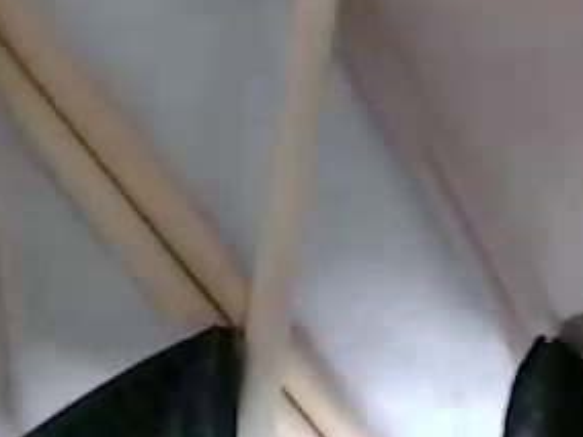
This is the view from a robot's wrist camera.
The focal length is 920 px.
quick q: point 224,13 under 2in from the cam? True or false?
False.
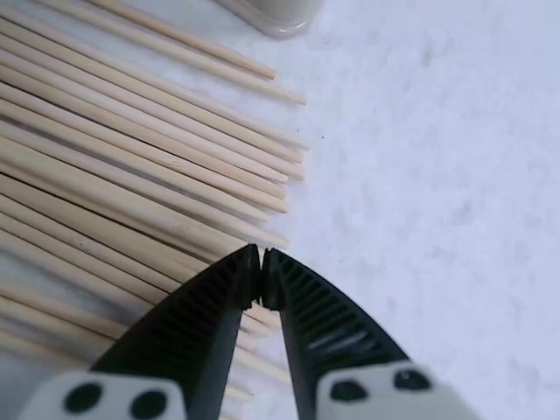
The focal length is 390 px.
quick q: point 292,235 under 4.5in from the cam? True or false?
False.
